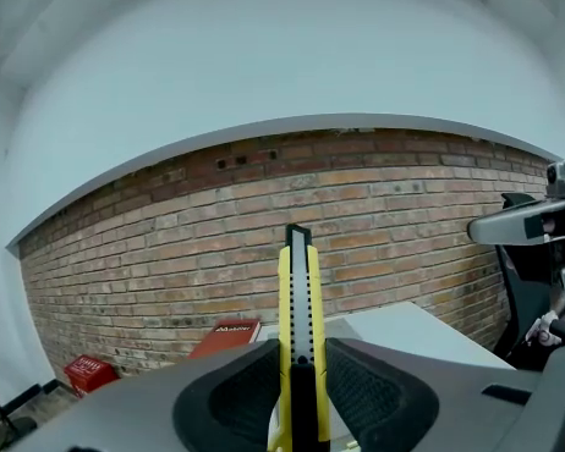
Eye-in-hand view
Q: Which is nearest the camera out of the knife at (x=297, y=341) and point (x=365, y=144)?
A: knife at (x=297, y=341)
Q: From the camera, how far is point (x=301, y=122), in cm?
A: 55.3
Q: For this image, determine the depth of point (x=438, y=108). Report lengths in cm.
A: 48.7
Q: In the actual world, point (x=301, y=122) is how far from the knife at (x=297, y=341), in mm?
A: 608
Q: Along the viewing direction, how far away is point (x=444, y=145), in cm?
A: 60.9
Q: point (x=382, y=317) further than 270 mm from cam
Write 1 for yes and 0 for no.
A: 1
